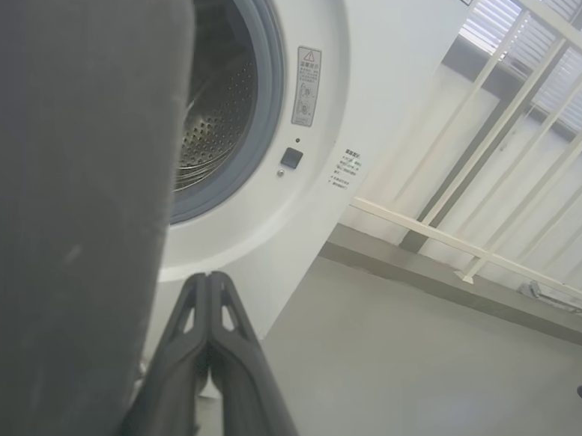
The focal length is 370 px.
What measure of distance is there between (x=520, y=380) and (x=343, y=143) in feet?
3.940

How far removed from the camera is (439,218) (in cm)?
148.7

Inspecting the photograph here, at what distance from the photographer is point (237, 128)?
0.421m

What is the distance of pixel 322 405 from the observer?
75.6 centimetres

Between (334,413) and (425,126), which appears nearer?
(334,413)

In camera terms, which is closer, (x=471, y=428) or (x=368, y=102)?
(x=368, y=102)

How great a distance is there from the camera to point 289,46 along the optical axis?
1.246 ft

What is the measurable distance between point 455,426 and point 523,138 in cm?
92.7

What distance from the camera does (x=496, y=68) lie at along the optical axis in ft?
3.995

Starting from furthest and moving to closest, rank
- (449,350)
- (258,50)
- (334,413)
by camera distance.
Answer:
(449,350) > (334,413) > (258,50)

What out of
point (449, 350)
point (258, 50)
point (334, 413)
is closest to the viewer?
point (258, 50)

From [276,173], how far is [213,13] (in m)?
0.184

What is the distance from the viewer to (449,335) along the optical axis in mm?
1304

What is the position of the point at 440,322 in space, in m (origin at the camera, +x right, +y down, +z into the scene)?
(0.492, 0.354, 1.362)

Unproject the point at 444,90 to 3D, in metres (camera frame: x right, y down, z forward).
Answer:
(0.468, -0.396, 1.251)

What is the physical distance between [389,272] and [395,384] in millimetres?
574

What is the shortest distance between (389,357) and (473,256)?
0.792m

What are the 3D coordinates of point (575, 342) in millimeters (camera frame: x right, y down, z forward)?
(1188, 526, 1772)

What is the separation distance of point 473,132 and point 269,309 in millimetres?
1098

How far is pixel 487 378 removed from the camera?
1.184m

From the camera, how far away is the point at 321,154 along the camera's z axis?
44.2 cm

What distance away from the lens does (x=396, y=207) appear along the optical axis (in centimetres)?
145.7

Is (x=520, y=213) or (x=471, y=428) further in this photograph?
(x=520, y=213)
